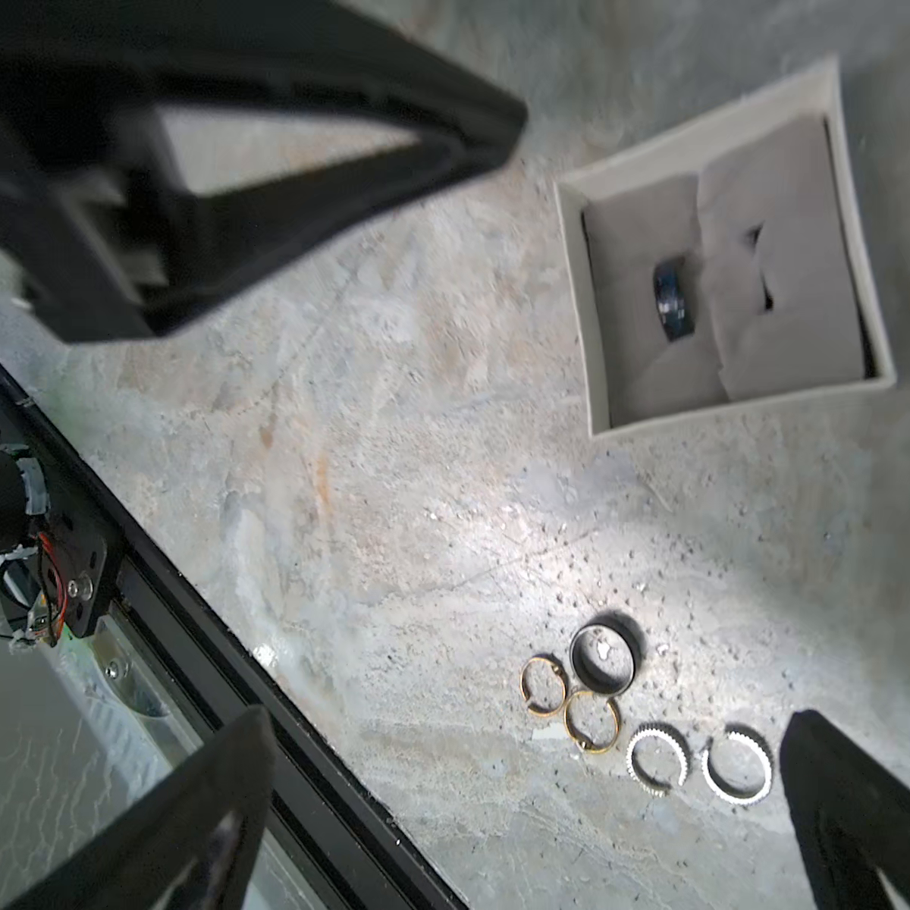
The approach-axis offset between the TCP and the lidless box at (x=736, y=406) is eight centimetres.
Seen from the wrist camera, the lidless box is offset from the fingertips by six centimetres to the right.
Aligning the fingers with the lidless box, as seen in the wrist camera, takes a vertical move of three centimetres up.
